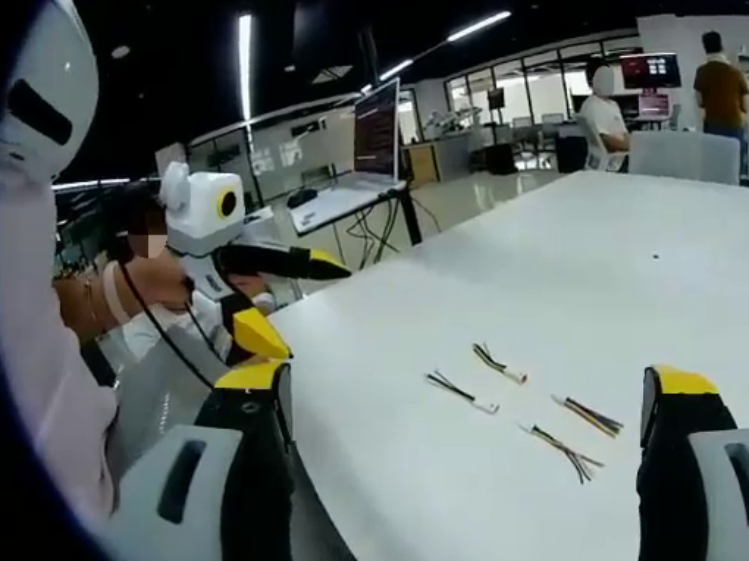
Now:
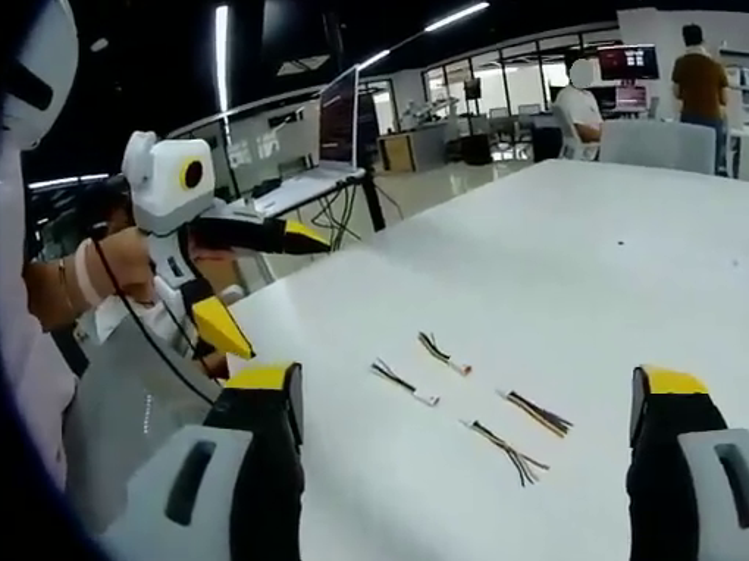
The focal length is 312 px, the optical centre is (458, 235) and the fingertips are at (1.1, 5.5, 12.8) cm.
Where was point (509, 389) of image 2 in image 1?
[565, 396]
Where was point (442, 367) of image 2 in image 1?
[499, 376]
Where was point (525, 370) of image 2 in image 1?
[574, 375]
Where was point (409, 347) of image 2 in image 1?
[464, 358]
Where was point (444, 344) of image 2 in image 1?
[497, 354]
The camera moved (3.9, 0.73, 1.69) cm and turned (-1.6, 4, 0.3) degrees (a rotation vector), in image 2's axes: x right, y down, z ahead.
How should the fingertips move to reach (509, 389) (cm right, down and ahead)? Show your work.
Match in image 1: (565, 396)
Lens distortion: too large to triangulate
Depth by eye ≈ 27.0 cm
Right of the camera ≈ 4.9 cm
Down from the camera ≈ 14.8 cm
Offset = (right, down, depth) - fingertips = (4.9, 14.8, 27.0) - (1.1, 5.5, 12.8) = (3.8, 9.3, 14.2) cm
Between the fingers? no
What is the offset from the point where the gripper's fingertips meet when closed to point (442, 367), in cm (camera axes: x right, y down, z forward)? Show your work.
Match in image 1: (499, 376)
Lens distortion: too large to triangulate
Depth by eye ≈ 31.2 cm
Right of the camera ≈ -1.6 cm
Down from the camera ≈ 14.1 cm
Offset = (right, down, depth) - fingertips = (-1.6, 14.1, 31.2) - (1.1, 5.5, 12.8) = (-2.7, 8.6, 18.4) cm
Between the fingers? no
